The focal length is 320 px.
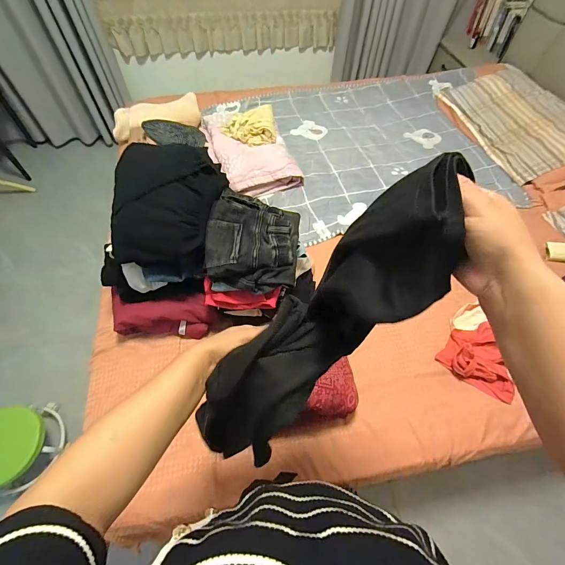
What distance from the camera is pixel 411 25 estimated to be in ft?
6.916

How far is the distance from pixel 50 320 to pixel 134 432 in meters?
1.410

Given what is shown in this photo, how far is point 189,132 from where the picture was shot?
1.198 m

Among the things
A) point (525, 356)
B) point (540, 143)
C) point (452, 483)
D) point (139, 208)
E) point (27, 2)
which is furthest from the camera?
point (27, 2)

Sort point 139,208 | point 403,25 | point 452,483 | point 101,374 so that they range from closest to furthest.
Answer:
point 139,208
point 101,374
point 452,483
point 403,25

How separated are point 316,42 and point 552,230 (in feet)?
6.123

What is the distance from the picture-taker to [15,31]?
167.0cm

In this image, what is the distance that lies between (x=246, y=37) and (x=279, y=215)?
1.818 metres

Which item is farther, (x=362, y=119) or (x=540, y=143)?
(x=362, y=119)

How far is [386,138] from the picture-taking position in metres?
1.594

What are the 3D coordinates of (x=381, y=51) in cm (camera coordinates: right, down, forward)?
(68.1, -158.7, 217.1)

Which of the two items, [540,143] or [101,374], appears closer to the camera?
[101,374]

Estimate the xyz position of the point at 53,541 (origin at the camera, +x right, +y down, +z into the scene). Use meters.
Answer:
(-0.177, 0.200, 0.244)

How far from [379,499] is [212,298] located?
1003mm

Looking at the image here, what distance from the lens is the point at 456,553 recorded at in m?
1.042

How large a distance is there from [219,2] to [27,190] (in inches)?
65.34

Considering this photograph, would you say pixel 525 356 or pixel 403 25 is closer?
pixel 525 356

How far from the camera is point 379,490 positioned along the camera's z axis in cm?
120.5

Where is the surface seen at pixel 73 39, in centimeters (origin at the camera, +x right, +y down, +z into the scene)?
(-113.5, -132.1, 172.0)

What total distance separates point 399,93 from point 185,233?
1590 mm

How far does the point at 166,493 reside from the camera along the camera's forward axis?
2.374 feet

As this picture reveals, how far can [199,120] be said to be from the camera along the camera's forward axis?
4.813ft

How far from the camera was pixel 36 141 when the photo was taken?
82.44 inches
